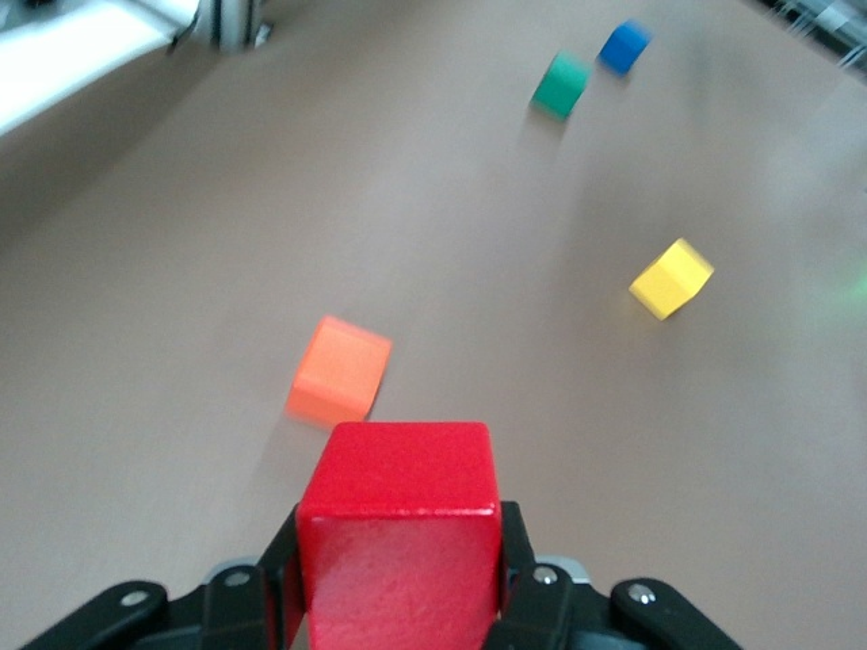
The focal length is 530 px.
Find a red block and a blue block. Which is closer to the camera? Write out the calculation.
Red block: pixel (398, 508), depth ~ 12.3 cm
Blue block: pixel (630, 37), depth ~ 78.0 cm
Depths: 12.3 < 78.0
Answer: red block
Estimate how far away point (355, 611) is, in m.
0.13
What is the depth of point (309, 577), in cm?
12.6
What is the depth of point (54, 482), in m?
0.28
